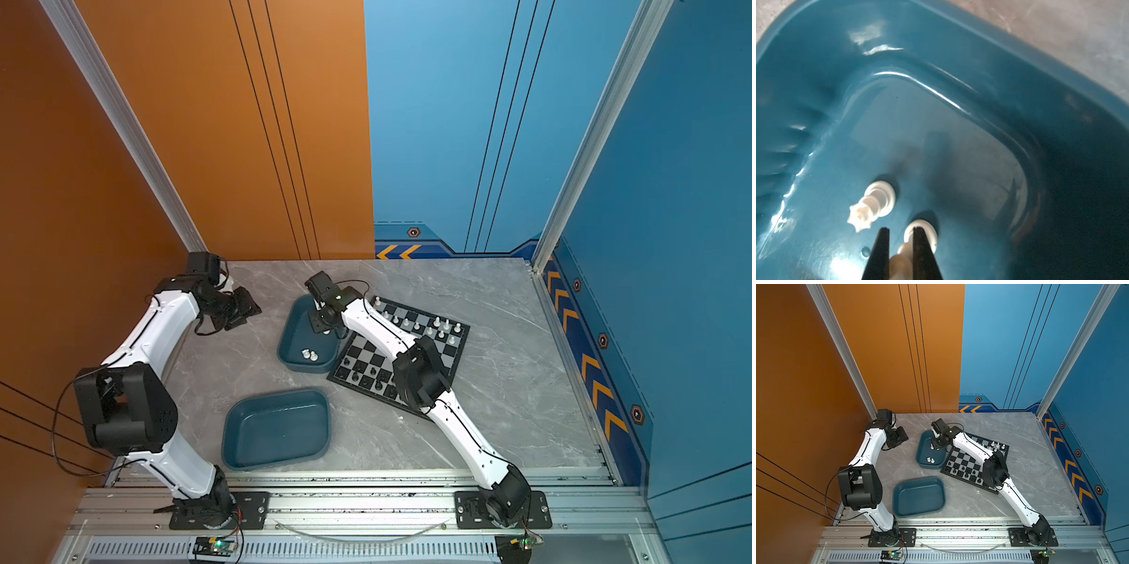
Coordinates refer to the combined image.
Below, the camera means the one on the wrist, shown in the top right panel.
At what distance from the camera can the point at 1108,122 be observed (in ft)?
0.247

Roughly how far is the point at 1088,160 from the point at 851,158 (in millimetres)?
124

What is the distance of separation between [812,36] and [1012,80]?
0.089 metres

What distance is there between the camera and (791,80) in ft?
0.291

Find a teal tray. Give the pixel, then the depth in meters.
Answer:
(805, 49), 0.084 meters

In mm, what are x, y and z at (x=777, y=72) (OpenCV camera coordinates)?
(-76, -29, 80)

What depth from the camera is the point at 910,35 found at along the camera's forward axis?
0.302ft

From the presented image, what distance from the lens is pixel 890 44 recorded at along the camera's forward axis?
0.107 m

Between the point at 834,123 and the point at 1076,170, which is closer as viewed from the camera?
the point at 1076,170

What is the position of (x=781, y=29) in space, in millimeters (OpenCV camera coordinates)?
(-67, -43, 70)

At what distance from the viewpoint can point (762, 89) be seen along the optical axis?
0.255 ft

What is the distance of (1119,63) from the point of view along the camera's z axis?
0.142 meters

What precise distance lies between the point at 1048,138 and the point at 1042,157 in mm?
20

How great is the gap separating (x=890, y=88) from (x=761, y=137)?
0.258 feet

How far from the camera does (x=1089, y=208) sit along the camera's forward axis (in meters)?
0.102

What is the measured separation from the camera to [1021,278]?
0.121 meters

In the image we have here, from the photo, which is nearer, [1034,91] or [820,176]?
[1034,91]
